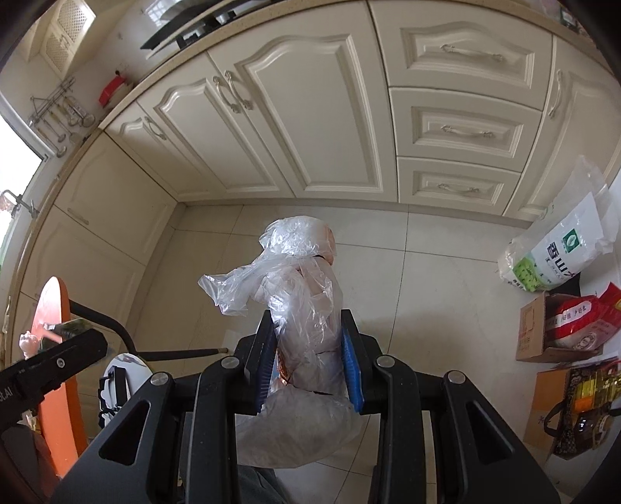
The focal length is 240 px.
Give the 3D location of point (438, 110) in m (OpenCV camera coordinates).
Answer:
(0.330, -0.356, 0.441)

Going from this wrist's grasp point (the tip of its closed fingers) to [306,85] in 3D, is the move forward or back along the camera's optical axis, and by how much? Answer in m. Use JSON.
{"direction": "forward", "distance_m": 0.368}

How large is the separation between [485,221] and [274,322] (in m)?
1.01

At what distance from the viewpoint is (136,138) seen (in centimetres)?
80.7

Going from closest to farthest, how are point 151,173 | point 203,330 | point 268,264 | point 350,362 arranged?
point 350,362 → point 268,264 → point 203,330 → point 151,173

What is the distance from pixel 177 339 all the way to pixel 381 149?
1191mm

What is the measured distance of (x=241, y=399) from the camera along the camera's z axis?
65 mm

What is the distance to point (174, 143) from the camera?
2.689 ft

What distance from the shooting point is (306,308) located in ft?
0.36

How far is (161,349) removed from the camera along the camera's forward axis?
102.1 centimetres

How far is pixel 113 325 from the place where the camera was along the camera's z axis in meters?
0.45

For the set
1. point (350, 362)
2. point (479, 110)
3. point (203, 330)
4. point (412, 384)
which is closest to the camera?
point (412, 384)

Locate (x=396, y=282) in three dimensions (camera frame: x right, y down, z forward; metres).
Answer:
(0.325, 0.098, 0.804)

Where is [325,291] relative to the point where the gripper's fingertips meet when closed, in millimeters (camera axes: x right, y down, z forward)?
(9, -19, -13)

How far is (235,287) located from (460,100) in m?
0.61

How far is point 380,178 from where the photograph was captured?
29.90 inches

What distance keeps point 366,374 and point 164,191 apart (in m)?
1.51

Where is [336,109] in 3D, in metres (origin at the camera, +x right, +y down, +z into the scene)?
(0.084, -0.390, 0.549)

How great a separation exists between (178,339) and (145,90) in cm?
110.3

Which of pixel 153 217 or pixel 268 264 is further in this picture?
pixel 153 217

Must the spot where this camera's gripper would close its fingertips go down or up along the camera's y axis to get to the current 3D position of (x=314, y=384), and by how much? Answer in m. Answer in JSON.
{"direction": "down", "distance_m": 0.022}

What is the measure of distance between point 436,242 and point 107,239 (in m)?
1.53

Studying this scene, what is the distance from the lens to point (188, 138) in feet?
2.56

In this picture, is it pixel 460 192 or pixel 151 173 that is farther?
pixel 151 173

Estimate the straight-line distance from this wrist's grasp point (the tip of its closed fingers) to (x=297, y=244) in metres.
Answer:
0.04

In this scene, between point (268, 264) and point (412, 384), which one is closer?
point (412, 384)

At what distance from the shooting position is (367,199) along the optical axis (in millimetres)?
887
